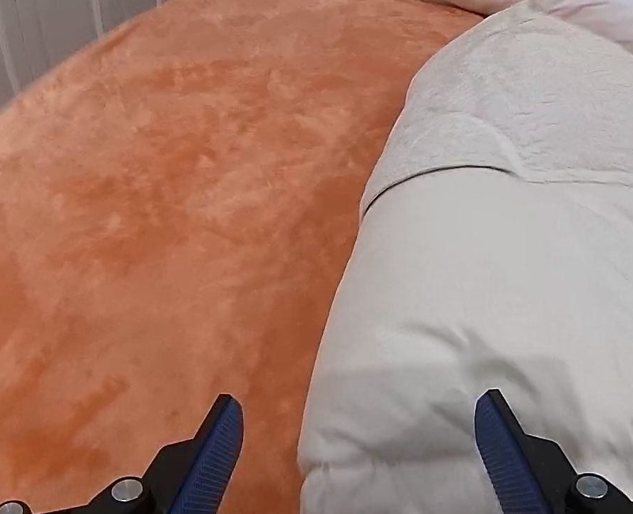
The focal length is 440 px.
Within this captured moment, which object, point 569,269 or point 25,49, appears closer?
point 569,269

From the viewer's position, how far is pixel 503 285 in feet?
0.45

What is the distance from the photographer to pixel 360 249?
0.577ft

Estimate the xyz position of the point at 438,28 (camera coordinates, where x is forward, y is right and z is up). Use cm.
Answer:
(67.1, 20.2, 40.7)

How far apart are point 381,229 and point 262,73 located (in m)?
0.38

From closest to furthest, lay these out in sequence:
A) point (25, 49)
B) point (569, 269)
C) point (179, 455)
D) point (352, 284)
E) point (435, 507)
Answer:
point (179, 455) → point (435, 507) → point (569, 269) → point (352, 284) → point (25, 49)

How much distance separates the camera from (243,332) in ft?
0.83

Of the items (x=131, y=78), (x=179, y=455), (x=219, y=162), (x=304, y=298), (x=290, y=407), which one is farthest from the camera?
(x=131, y=78)

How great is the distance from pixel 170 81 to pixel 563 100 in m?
0.42

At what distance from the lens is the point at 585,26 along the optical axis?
0.68 meters

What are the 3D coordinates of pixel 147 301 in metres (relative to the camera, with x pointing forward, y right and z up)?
(0.263, -0.108, -0.027)

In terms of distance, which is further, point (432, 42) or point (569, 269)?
point (432, 42)

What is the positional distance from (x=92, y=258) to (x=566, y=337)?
0.29 meters

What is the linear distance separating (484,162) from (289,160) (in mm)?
217

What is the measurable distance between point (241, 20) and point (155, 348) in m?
0.57

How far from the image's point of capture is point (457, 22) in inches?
28.23

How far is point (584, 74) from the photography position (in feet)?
0.70

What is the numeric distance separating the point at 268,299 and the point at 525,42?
0.800ft

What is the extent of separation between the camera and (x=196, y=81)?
46.5cm

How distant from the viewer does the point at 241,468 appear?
0.651 feet

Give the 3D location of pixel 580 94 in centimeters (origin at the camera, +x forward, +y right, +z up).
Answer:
(20.4, 14.7, 9.7)

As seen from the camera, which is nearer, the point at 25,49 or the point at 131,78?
the point at 131,78

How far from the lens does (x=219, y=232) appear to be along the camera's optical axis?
0.31 m
